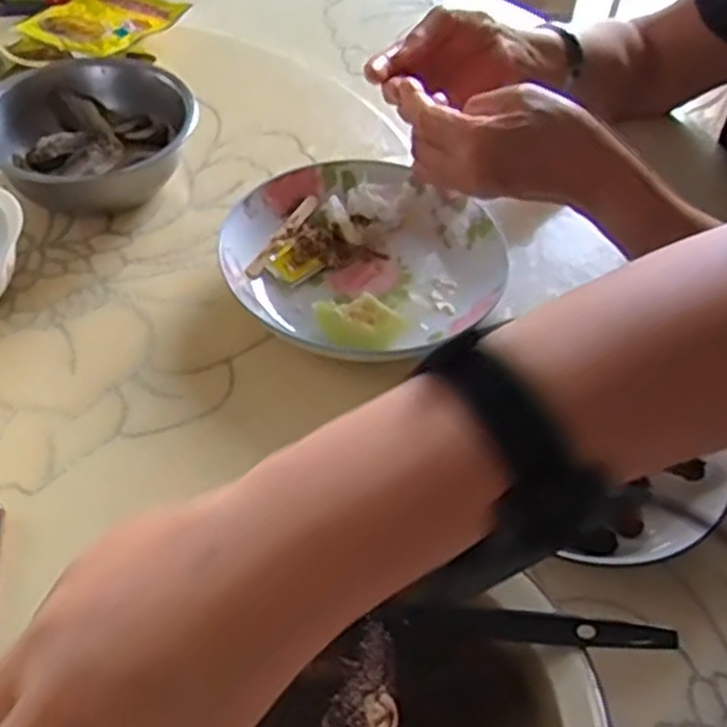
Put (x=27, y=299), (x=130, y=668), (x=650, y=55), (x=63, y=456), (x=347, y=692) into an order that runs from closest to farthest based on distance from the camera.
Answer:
(x=130, y=668) < (x=347, y=692) < (x=63, y=456) < (x=27, y=299) < (x=650, y=55)

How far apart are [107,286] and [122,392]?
0.099 m

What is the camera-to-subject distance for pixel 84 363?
513 mm

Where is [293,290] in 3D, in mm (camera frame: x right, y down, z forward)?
(-48, -50, 555)

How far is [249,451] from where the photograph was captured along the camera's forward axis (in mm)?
474

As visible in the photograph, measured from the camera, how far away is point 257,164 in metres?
0.650

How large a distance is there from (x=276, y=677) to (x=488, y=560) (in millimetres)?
77

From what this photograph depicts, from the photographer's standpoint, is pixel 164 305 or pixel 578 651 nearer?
pixel 578 651

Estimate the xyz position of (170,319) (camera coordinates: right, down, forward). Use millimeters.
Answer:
(-132, -30, 544)

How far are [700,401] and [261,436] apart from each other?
27.7 cm

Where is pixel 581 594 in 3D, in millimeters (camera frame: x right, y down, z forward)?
(126, 133, 483)

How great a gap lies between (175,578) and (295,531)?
0.120 feet

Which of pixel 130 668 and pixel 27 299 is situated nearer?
pixel 130 668

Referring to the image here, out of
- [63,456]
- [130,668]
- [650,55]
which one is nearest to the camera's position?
[130,668]

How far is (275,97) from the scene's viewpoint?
0.709 metres

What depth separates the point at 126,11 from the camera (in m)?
0.736

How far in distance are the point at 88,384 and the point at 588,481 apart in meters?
0.353

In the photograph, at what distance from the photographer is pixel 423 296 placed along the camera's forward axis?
56.2cm

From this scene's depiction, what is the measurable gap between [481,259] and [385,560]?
362 mm

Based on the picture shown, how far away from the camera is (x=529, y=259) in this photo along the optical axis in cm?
66.7

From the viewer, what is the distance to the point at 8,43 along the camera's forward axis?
70.0cm

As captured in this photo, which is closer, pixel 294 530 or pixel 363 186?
pixel 294 530

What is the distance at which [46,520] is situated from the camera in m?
0.441
